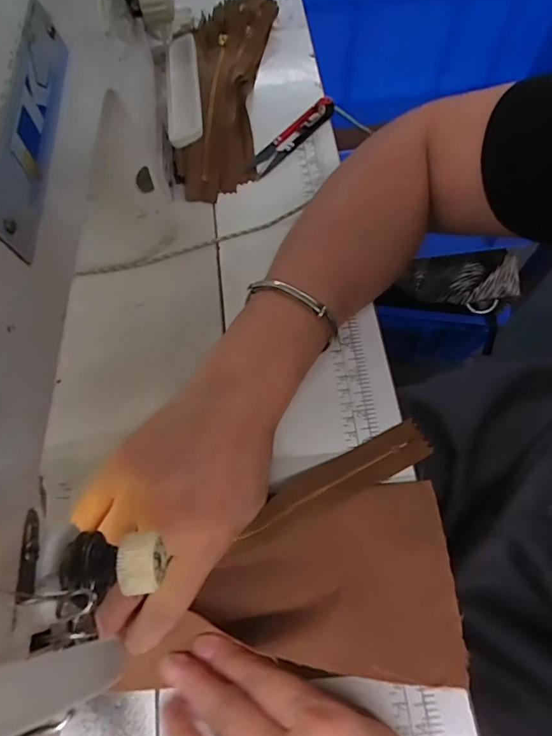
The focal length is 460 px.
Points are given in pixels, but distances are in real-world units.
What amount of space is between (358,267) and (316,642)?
21.6 cm

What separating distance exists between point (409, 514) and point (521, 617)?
0.607 ft

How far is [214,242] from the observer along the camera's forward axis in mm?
361

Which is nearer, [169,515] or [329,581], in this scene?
[169,515]

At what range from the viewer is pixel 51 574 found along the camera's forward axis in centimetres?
14.8

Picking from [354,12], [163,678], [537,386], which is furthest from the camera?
[354,12]

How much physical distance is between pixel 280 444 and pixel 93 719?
0.593ft

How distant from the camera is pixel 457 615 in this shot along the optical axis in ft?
0.753

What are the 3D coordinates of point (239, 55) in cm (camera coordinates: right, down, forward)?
(-3.2, -27.4, 40.8)

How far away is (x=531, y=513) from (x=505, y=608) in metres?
0.082

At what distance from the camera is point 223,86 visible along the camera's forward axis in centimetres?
40.1

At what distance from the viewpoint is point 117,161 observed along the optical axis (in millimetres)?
282

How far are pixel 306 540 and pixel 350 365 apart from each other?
4.73 inches

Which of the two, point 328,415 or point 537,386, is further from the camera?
point 537,386

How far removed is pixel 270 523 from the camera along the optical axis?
0.905 ft

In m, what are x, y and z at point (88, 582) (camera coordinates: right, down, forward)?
(-0.062, 0.071, 0.152)

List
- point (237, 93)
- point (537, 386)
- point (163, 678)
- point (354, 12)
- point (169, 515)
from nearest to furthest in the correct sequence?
1. point (169, 515)
2. point (163, 678)
3. point (237, 93)
4. point (537, 386)
5. point (354, 12)

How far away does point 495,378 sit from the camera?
48.5cm

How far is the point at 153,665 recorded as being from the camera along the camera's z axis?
25.0 cm

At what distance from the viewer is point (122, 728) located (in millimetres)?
241

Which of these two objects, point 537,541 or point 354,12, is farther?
point 354,12

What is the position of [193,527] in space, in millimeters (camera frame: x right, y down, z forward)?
(-40, 77, 220)
